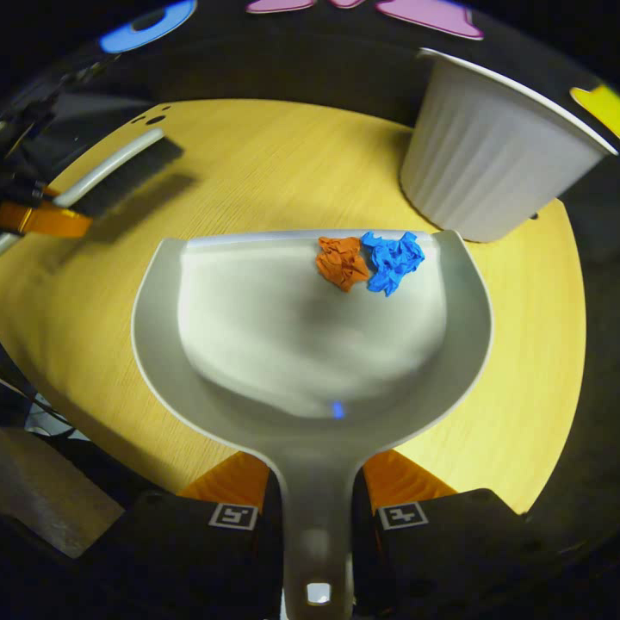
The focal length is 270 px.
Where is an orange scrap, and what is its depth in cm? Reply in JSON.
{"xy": [342, 265], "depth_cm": 17.9}
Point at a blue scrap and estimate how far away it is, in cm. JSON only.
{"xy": [395, 257], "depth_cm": 17.7}
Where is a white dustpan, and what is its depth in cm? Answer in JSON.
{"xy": [307, 371], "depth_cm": 16.3}
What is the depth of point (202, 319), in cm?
17.3
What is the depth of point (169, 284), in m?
0.168
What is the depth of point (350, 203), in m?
0.324
